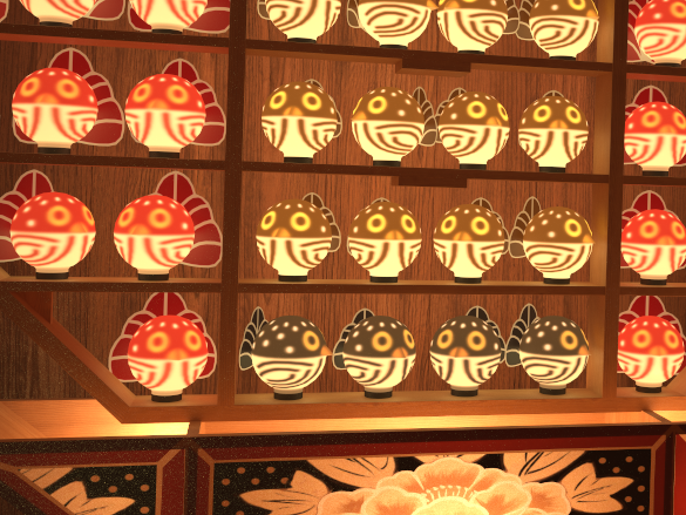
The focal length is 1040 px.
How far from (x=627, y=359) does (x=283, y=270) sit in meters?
0.70

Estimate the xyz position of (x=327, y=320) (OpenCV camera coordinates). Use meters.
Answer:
(-0.03, 0.15, 2.58)

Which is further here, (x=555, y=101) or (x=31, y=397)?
(x=31, y=397)

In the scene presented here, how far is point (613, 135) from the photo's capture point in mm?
1974

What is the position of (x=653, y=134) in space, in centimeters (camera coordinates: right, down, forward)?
(61, -24, 197)

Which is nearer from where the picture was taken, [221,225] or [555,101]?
[555,101]

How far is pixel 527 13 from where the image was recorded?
2043 mm

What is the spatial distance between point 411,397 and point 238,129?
60 cm

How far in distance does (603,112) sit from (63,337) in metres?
1.09

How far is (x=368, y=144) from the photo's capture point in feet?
6.42

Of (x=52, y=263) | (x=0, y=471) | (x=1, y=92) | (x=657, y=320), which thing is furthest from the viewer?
(x=1, y=92)

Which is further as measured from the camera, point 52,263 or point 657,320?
point 657,320

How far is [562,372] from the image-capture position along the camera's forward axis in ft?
6.54

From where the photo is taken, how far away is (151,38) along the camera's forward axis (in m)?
1.89

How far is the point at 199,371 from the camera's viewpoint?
6.46 ft

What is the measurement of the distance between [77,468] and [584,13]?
1211 mm

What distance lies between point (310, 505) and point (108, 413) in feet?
1.65

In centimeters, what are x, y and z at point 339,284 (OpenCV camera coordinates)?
(0, 5, 195)

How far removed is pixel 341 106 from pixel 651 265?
2.97 ft

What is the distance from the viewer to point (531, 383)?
8.66 feet

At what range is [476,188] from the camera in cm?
259

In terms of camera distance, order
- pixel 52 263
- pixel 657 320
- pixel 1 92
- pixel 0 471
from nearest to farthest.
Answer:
pixel 0 471 → pixel 52 263 → pixel 657 320 → pixel 1 92

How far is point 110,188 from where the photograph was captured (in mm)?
2514
